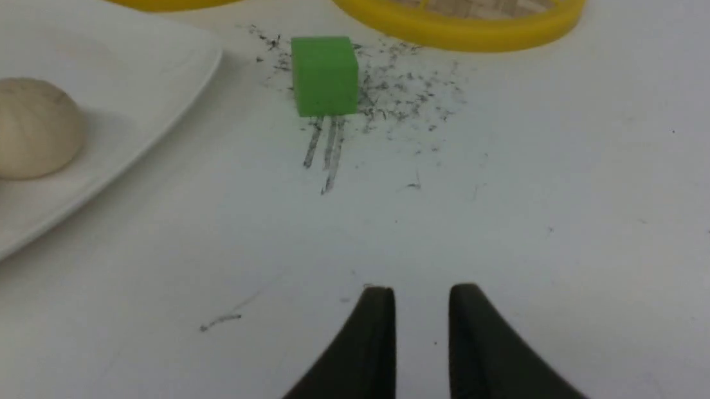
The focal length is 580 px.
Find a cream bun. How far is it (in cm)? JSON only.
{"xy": [26, 128], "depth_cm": 25.9}
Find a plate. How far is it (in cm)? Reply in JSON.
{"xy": [135, 72], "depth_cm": 34.9}
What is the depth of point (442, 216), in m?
0.29
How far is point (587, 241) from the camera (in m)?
0.29
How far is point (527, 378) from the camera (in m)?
0.08
